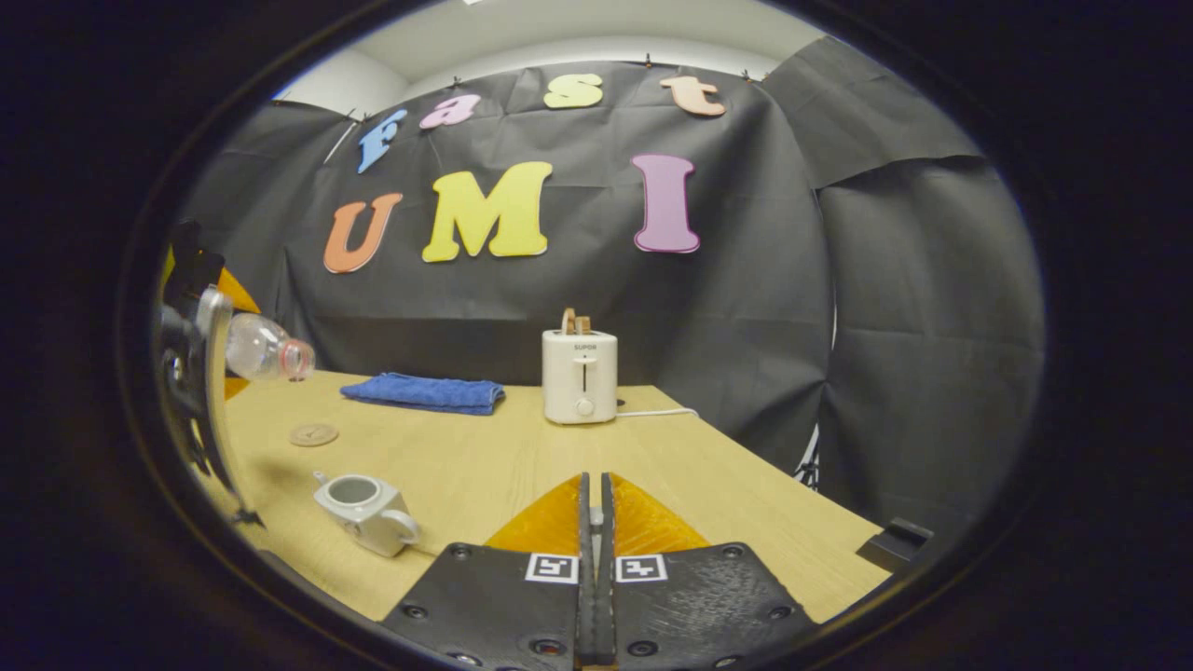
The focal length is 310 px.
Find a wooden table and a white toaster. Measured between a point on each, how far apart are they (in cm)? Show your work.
Wooden table: pixel (485, 466), depth ≈ 35.1 cm
White toaster: pixel (580, 376), depth ≈ 52.0 cm
Offset across the image ≈ 16.9 cm
Depth offset = 52.0 − 35.1 = 16.9 cm
Straight-line distance = √(offset across the image² + depth offset²) = √(16.9² + 16.9²) = 23.9 cm
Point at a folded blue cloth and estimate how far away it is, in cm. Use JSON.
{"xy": [424, 391], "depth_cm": 57.1}
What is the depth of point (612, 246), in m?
0.693
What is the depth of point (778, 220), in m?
0.599
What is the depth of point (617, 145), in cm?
64.3
